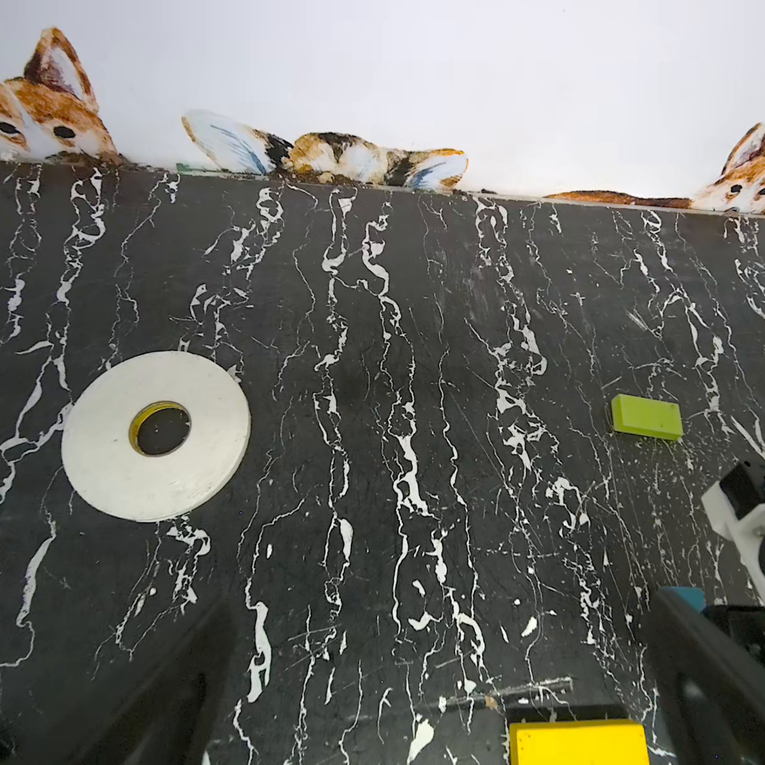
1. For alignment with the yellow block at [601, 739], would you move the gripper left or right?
right
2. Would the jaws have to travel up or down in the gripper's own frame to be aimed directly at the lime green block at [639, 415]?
down
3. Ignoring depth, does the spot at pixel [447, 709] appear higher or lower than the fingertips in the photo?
lower
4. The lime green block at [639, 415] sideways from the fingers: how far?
179 mm right
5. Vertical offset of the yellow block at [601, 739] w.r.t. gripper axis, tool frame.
232 mm down
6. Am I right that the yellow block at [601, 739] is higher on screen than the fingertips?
no
